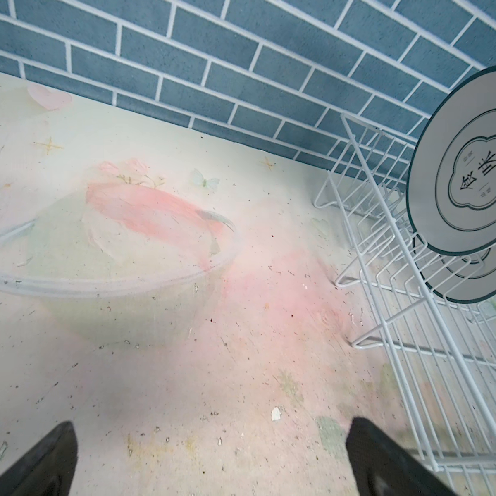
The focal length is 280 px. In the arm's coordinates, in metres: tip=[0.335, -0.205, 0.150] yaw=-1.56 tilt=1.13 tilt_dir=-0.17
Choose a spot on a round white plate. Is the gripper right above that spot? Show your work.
Round white plate: at (465, 172)
Where the gripper would land: (136, 464)
Offset right in the image: about 0.280 m
Offset up in the image: about 0.236 m
Image right, in the arm's axes = (cos(yaw), sin(yaw)) = (cos(-1.56), sin(-1.56)) = (0.011, -1.000)
Image up, in the arm's axes = (-sin(yaw), cos(yaw)) = (1.000, 0.011)
Move = offset right * image right + offset up * image up = 0.280 * (0.011, -1.000) + 0.236 * (1.000, 0.011) = (0.239, -0.277) m
Target = tip + move = (0.335, -0.205) + (0.239, -0.277) = (0.574, -0.482) m
Length of the move = sqrt(0.239^2 + (-0.277)^2) = 0.366 m
Lined up (within 0.02 m)? 0.366 >= 0.02, so no
